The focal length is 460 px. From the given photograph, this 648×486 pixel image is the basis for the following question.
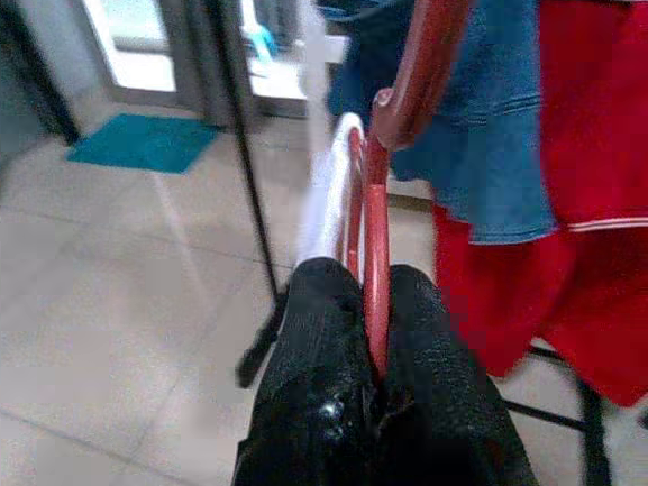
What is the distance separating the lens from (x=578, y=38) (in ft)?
1.33

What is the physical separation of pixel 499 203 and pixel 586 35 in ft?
0.55

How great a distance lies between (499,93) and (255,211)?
1.816ft

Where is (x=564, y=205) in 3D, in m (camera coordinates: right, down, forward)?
(0.247, -0.038, 0.462)

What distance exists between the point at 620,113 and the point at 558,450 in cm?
68.0

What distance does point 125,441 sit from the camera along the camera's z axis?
2.959 feet

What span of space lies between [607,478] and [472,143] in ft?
2.34

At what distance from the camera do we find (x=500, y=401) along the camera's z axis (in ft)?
0.20

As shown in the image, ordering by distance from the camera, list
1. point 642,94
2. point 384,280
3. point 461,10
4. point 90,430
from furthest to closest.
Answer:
point 90,430 > point 642,94 > point 384,280 > point 461,10

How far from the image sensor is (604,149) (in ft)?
1.39

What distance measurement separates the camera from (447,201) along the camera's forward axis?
50.9 cm

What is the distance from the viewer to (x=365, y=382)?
0.06 metres

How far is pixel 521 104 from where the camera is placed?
382 mm

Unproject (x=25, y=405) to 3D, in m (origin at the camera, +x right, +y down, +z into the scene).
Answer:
(-0.640, 0.349, 0.978)

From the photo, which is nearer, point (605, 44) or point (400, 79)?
point (400, 79)

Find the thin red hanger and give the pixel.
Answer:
[377,264]

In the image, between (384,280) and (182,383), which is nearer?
(384,280)

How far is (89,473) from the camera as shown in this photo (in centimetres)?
86.5
